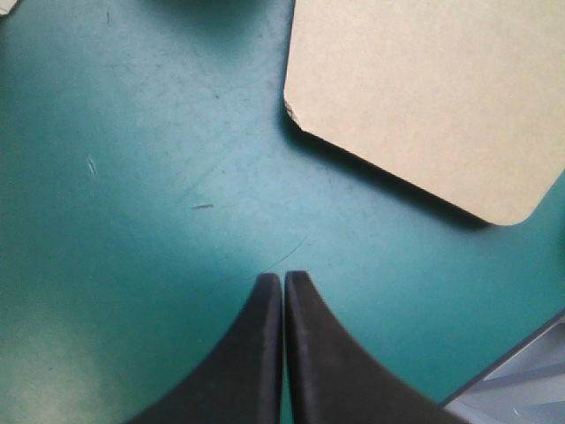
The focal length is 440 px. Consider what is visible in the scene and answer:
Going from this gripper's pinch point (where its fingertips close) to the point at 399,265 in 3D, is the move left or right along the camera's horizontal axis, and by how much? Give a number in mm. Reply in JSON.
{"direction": "right", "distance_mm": 53}

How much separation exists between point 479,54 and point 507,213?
79 mm

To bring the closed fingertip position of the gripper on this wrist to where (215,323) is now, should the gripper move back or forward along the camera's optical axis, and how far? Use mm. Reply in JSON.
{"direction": "forward", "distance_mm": 66}

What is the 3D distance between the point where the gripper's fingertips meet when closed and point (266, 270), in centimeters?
7.2

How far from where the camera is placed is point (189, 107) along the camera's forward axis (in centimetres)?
19.9

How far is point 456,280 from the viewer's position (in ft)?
0.657

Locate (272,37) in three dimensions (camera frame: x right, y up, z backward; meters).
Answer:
(-0.003, 0.073, -0.209)

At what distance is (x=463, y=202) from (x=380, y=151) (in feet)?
0.145

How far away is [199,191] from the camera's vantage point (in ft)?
0.636

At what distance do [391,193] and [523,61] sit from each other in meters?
0.097

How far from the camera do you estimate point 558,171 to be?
0.688 feet

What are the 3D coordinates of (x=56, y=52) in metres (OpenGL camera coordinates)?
(-0.099, 0.061, -0.196)

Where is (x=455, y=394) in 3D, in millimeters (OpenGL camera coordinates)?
(77, -89, -193)

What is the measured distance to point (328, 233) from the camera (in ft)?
0.647

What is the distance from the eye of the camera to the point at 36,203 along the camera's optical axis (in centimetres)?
18.5

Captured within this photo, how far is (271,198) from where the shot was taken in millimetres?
197

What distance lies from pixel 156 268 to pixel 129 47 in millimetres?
101

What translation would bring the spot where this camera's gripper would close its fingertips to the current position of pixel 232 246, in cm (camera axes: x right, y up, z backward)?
(-2.2, 0.7, -7.1)

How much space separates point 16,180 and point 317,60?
143mm

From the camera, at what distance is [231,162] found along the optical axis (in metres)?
0.197

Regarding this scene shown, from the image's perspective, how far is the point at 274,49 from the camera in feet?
0.682

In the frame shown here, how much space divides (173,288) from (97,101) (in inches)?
3.51
